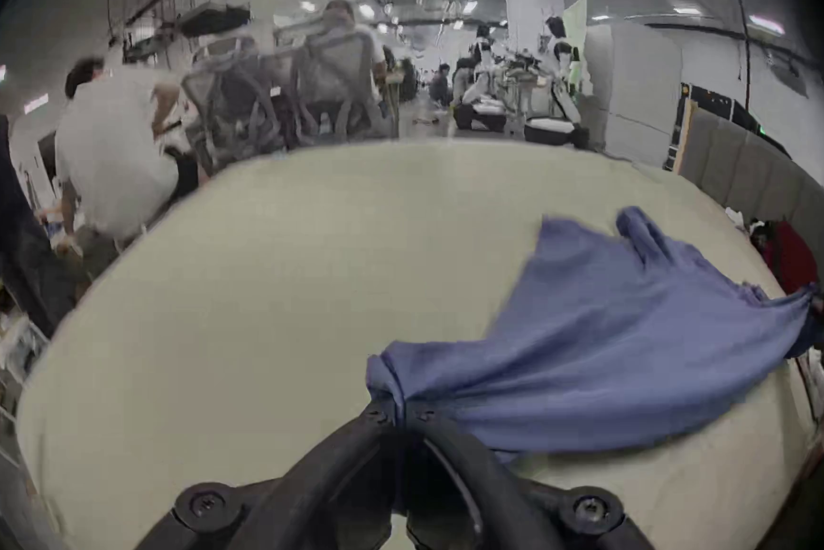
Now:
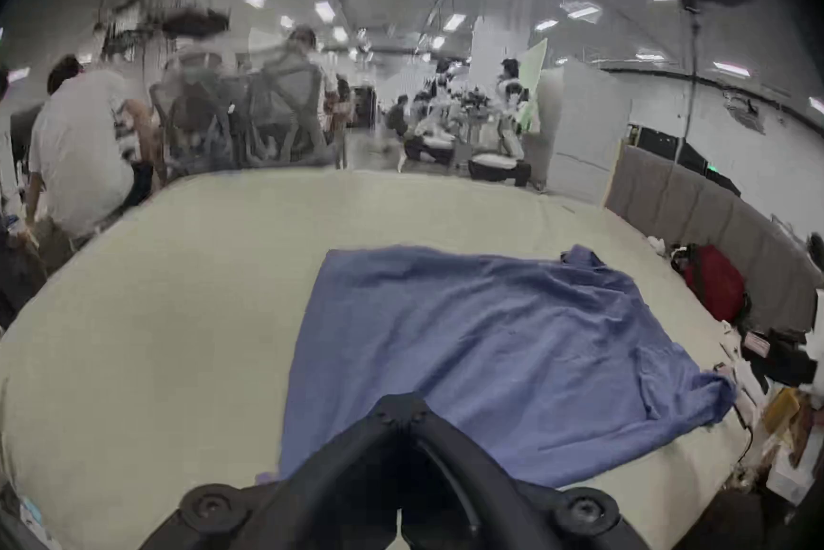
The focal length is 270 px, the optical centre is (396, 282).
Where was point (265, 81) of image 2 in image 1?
[310, 55]
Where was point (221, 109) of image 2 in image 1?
[262, 93]
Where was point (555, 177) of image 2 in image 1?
[614, 141]
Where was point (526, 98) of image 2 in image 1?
[576, 58]
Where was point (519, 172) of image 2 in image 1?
[578, 136]
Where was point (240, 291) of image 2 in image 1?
[336, 286]
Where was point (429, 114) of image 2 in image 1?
[476, 81]
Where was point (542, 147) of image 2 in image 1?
[598, 110]
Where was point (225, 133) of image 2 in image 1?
[270, 116]
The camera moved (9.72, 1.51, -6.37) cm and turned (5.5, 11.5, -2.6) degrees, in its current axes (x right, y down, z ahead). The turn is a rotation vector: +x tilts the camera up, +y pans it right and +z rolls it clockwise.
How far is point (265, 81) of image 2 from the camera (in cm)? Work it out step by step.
Match in image 1: (310, 55)
Lens distortion: too large to triangulate
Depth ≈ 85.1 cm
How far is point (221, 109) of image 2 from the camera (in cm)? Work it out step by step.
Match in image 1: (262, 93)
Lens distortion: too large to triangulate
Depth ≈ 113.8 cm
